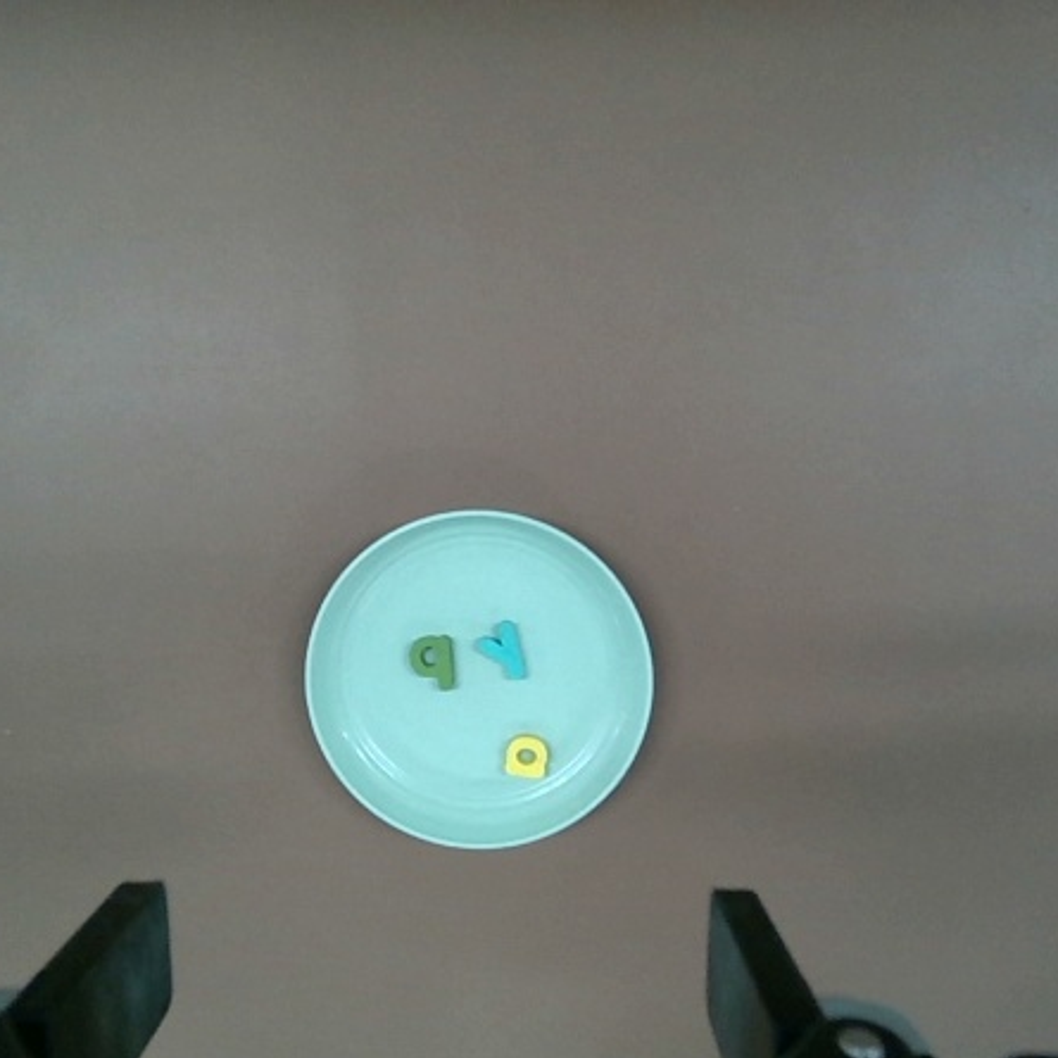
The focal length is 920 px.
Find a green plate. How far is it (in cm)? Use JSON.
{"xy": [372, 764], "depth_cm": 55.2}
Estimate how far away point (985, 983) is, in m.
0.567
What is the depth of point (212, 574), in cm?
54.8
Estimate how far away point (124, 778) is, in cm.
56.9
